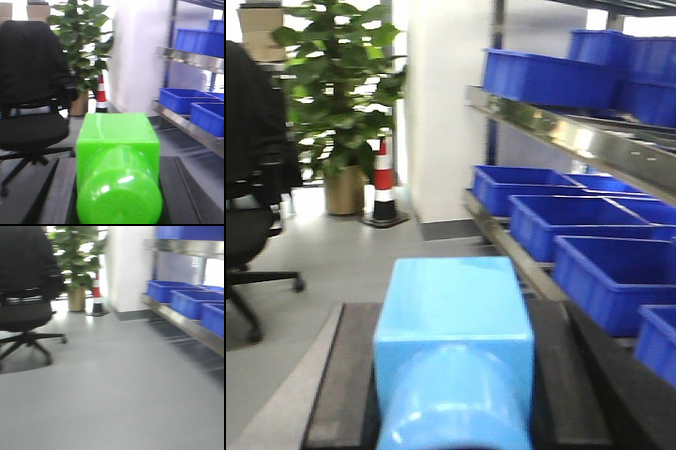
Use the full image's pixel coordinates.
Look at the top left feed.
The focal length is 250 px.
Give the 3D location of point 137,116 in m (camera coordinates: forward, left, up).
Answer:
(0.115, -0.012, -0.002)

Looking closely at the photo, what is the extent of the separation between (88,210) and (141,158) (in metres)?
0.025

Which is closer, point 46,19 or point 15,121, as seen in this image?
point 15,121

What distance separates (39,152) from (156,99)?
125.9cm

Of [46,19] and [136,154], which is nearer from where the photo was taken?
[136,154]

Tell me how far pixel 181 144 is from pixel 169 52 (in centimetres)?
85.7

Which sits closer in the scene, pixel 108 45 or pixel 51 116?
pixel 51 116

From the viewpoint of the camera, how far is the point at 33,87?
70.76 inches

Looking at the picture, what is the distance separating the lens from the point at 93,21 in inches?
101.49

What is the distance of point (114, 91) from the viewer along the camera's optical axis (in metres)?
2.775

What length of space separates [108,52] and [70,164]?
2801 mm

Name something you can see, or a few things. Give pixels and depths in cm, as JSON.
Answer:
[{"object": "bright green block", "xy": [118, 179], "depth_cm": 7.7}]

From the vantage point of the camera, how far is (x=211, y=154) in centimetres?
215.8

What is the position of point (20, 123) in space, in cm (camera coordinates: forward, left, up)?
(167.7, 62.2, -7.7)

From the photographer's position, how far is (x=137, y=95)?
2421mm

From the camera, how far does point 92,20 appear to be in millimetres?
2572

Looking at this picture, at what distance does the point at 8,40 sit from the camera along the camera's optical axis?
171.1cm

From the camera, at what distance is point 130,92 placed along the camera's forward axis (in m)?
2.394
